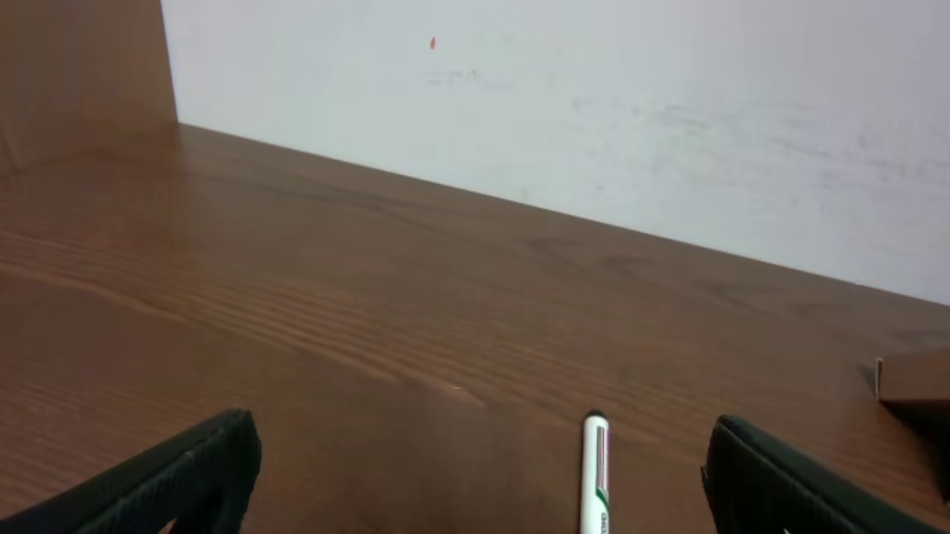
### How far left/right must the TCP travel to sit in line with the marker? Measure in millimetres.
Probably 64 mm right.

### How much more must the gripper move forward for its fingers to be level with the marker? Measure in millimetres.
The marker: 106 mm.

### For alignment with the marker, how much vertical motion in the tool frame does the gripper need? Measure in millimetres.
Moving 156 mm down aligns it.

